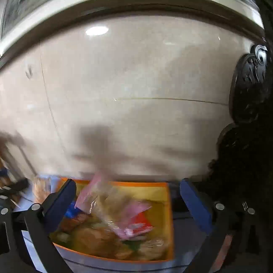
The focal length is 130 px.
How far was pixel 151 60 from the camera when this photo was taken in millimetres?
259

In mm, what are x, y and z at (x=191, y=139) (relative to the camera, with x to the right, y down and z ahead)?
(162, 9, 357)

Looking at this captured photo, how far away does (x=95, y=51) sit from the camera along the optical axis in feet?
0.825

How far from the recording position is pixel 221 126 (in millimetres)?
324

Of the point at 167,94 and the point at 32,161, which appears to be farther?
the point at 32,161

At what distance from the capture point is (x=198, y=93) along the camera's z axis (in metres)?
0.289

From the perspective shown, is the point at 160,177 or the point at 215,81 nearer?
the point at 215,81

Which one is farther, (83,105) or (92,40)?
(83,105)

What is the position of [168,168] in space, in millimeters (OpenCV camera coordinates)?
(110, 106, 414)

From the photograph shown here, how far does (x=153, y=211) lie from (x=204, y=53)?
0.461m

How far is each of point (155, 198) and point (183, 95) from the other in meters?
0.319

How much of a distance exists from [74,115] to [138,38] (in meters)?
0.275

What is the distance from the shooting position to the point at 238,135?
0.240 meters

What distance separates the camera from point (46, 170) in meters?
0.499

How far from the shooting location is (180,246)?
0.248 metres

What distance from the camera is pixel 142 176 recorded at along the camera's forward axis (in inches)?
17.39

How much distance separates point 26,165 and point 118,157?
0.579 meters
